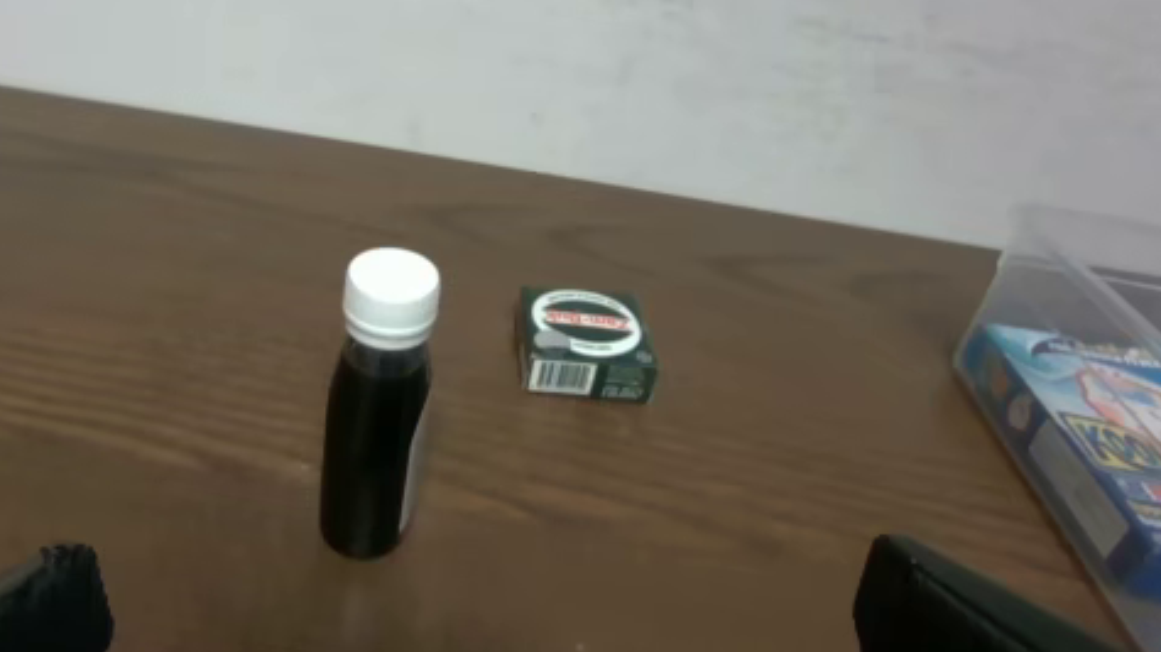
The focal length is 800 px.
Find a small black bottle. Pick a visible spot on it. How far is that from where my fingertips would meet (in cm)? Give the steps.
Where the fingertips would meet: pixel (454, 582), depth ≈ 9.5 cm
Small black bottle: pixel (378, 395), depth ≈ 25.8 cm
Ahead = object depth - fingertip depth = 25.8 - 9.5 = 16.3 cm
Right of the fingertips ≈ -2.6 cm
Down from the fingertips ≈ -0.3 cm
Distance = √(ahead² + right² + down²) = √(16.3² + (-2.6)² + (-0.3)²) = 16.5 cm
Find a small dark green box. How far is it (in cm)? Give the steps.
Pixel: (586, 349)
Opposite edges: (518, 338), (652, 349)
Size in pixels = √((652 - 518)² + (349 - 338)²) = 134 px
True size ≈ 6.6 cm
Distance = focal length × true size / size in pixels = 800 × 6.6 / 134 = 39.4 cm
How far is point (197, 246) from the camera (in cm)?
45.7
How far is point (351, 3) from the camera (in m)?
0.555
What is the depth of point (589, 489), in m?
0.340
